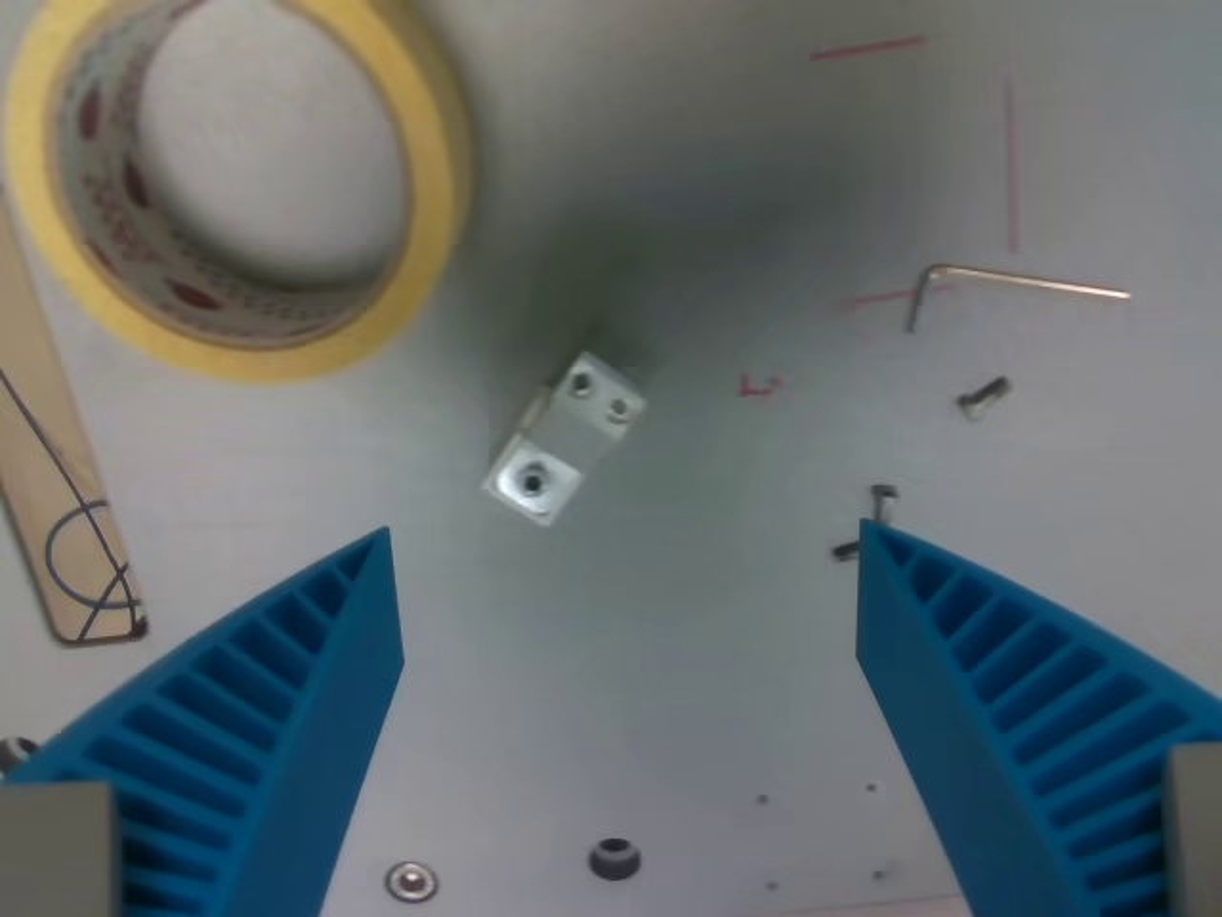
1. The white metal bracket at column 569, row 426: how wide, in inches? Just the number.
1.0
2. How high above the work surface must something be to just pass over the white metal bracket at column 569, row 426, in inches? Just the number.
1.2
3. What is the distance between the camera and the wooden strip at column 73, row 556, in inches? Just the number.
13.9
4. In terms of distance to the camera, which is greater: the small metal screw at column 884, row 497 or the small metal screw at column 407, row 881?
small metal screw at column 407, row 881
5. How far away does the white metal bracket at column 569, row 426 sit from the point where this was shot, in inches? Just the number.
12.0
